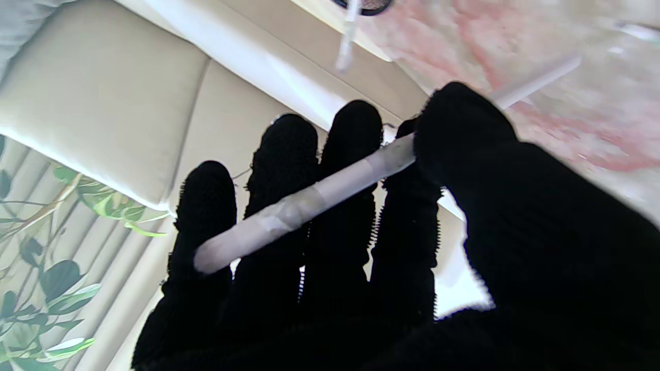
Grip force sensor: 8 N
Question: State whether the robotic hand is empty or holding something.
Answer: The hand is holding a slender, pale object.

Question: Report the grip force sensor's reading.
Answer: The grip force sensor reads 8 N.

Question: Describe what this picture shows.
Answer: A black hand-like gripper holds a thin, whitish stick-like object near a pink-and-white marbled surface, with cream upholstery and green leaves in the background.

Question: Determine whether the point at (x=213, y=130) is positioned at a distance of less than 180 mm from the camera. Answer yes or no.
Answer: no

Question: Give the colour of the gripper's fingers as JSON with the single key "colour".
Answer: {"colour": "black"}

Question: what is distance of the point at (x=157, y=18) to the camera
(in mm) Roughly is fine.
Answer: about 364 mm

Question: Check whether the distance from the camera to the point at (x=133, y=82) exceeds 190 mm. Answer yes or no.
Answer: yes

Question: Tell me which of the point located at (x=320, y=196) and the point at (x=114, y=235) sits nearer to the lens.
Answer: the point located at (x=320, y=196)

